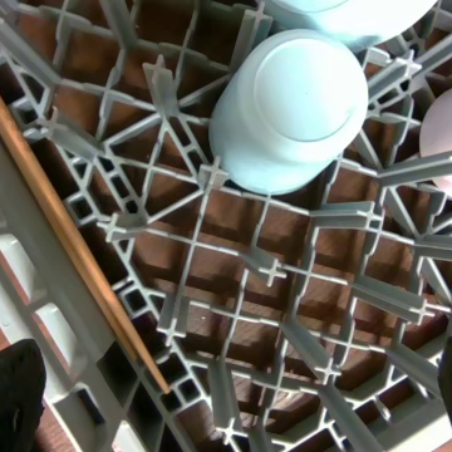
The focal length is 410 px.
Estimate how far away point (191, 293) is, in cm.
27.6
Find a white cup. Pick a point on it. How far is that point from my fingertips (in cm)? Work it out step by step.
Where the fingertips would meet: at (231, 373), depth ~ 9.5 cm
White cup: at (290, 111), depth ~ 16.9 cm
Ahead = object depth - fingertip depth = 16.9 - 9.5 = 7.4 cm
Right of the fingertips ~ 2.4 cm
Down from the fingertips ~ -8.2 cm
Total distance = sqrt(ahead**2 + right**2 + down**2) = sqrt(7.4**2 + 2.4**2 + (-8.2)**2) = 11.3 cm
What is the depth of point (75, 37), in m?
0.261
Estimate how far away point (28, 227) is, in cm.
22.1
